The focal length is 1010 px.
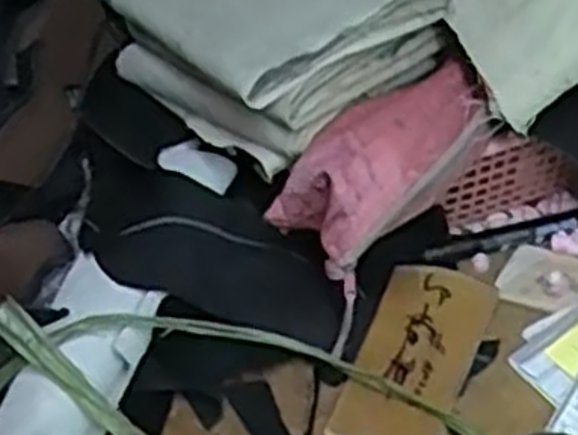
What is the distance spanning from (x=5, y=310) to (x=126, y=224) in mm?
108

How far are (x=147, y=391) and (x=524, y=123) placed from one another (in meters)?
0.285

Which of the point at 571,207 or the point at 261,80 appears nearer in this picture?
the point at 261,80

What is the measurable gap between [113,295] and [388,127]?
0.655 ft

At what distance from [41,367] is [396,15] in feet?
1.012

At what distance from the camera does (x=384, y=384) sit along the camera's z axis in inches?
24.34

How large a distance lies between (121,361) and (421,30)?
28.9cm

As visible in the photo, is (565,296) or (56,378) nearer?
(56,378)

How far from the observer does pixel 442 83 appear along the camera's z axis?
2.163 feet

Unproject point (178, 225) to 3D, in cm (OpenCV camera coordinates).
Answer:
(-7.4, 0.5, 68.7)

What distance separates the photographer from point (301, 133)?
634 mm

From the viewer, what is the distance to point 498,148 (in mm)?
644

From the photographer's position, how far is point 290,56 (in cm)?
60.7

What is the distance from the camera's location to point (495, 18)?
59.6 centimetres

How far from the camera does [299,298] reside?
2.218 feet

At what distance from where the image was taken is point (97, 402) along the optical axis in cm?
60.5

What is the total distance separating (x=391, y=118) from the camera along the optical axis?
2.006ft

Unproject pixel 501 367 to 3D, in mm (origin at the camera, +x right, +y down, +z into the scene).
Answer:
(132, 93, 628)

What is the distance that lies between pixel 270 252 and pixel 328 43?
0.507 ft

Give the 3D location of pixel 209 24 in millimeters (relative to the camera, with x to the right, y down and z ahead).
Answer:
(-49, -119, 620)
